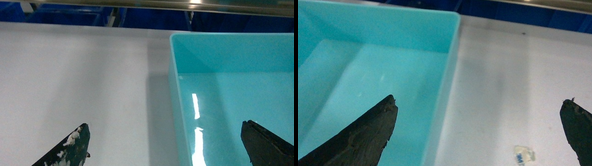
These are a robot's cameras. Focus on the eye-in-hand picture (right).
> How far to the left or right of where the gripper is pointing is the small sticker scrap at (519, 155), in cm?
My estimate is 7.2 centimeters to the right.
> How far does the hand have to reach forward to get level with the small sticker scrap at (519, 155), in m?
About 0.092 meters along the axis.
